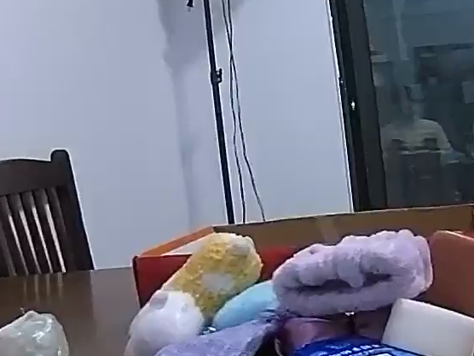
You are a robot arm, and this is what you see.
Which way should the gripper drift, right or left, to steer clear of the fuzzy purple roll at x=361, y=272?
Left.
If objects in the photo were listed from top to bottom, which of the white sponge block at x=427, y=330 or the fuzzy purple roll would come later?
The white sponge block.
